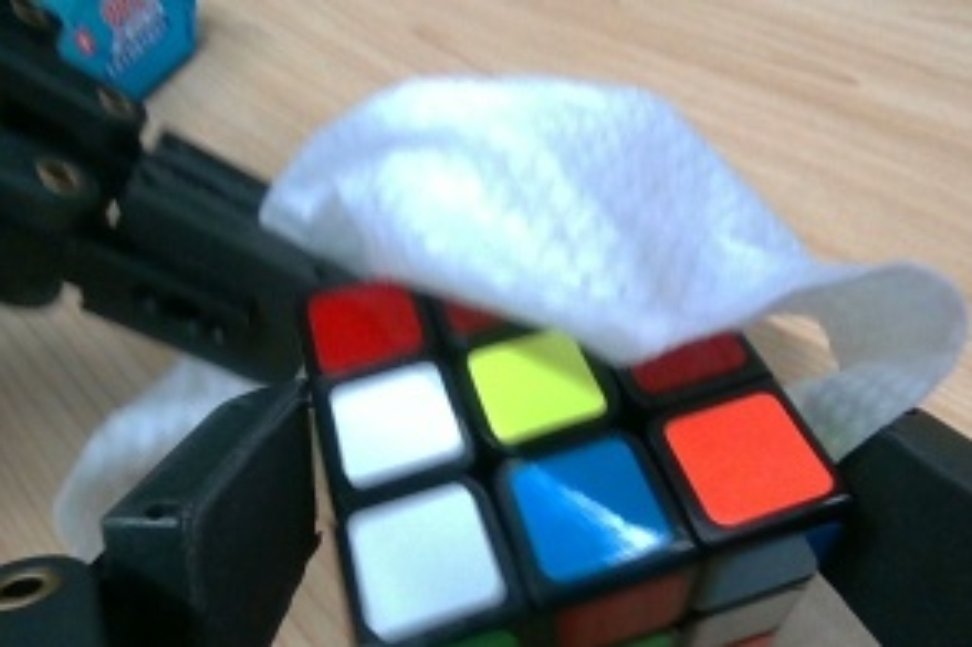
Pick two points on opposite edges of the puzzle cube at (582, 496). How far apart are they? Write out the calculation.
Real span ≈ 5.0 cm
Edge pixels: (336, 537), (824, 457)
Span in the image = √((824 - 336)² + (537 - 457)²) = 495 px
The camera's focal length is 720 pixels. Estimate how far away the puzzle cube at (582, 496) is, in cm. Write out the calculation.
Distance = focal length · real span / span in the image = 720 · 5.0 / 495 = 7.3 cm
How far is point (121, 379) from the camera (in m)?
0.176
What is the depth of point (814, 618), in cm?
12.5
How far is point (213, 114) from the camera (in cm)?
24.8
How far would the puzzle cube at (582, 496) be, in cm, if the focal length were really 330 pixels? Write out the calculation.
Distance = focal length · real span / span in the image = 330 · 5.0 / 495 = 3.3 cm
